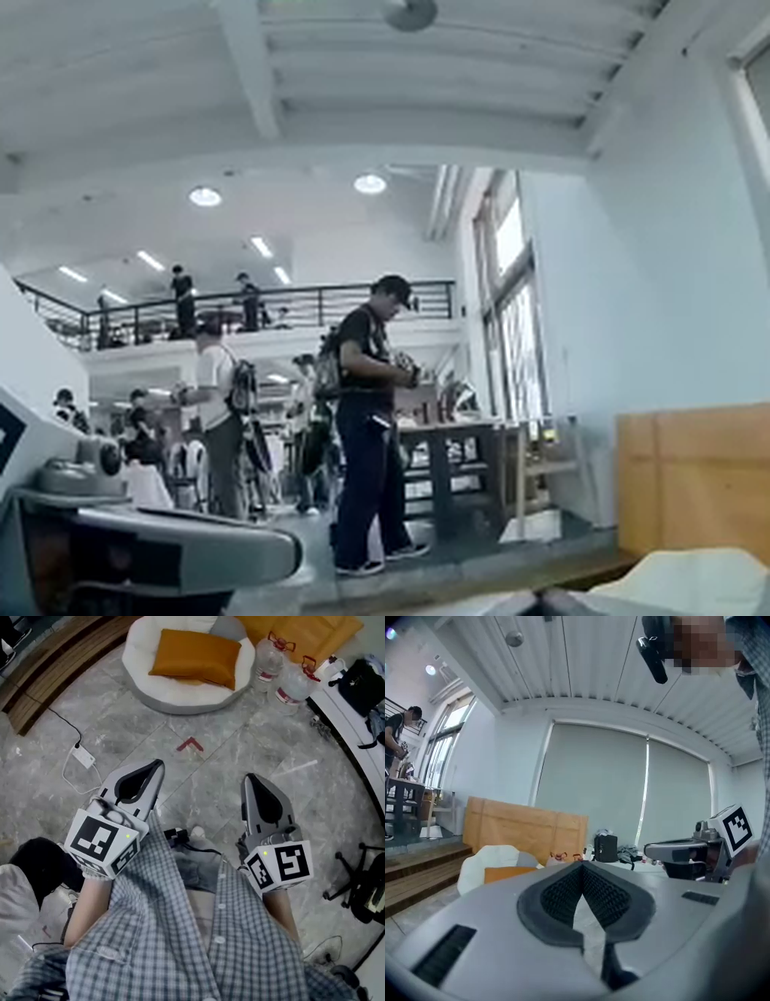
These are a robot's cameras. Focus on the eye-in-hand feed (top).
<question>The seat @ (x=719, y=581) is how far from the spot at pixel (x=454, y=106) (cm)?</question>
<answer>about 268.1 centimetres</answer>
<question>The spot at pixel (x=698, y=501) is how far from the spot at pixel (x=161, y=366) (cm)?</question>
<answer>about 752.5 centimetres</answer>
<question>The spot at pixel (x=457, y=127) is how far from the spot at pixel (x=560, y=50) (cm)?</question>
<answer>about 73.1 centimetres</answer>
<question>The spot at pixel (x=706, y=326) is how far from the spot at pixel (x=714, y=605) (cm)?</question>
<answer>about 117.9 centimetres</answer>
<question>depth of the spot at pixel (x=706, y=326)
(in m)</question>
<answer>about 1.391 metres</answer>
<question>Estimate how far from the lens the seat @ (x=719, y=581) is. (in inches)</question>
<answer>about 28.9 inches</answer>
